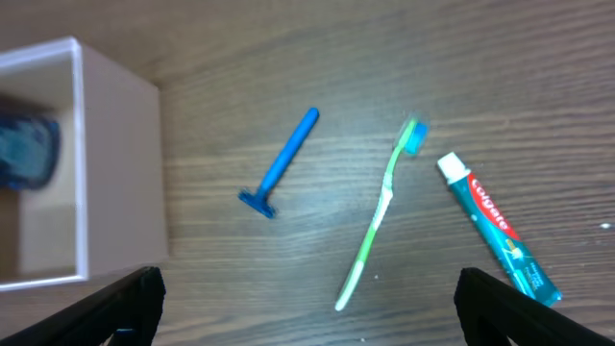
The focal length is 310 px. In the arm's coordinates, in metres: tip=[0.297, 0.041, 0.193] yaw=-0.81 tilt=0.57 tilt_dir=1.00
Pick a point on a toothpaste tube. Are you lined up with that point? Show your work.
Toothpaste tube: at (530, 280)
Spot straight below the gripper: (338, 235)
Offset right in the picture ≈ 0.155 m
Offset up in the picture ≈ -0.032 m
Picture right, in the arm's axes = (cos(yaw), sin(yaw)) = (cos(-0.81), sin(-0.81)) = (0.689, -0.724)
Picture up, in the arm's axes = (-sin(yaw), cos(yaw)) = (0.724, 0.689)
Move = offset right × picture right + offset up × picture up = 0.155 × (0.689, -0.724) + (-0.032) × (0.724, 0.689) = (0.084, -0.134) m
Goal = tip + move = (0.297, 0.041) + (0.084, -0.134) = (0.381, -0.093) m
Length of the move = √(0.084² + (-0.134)²) = 0.158 m
Lined up (within 0.02 m)? 0.158 ≥ 0.02, so no
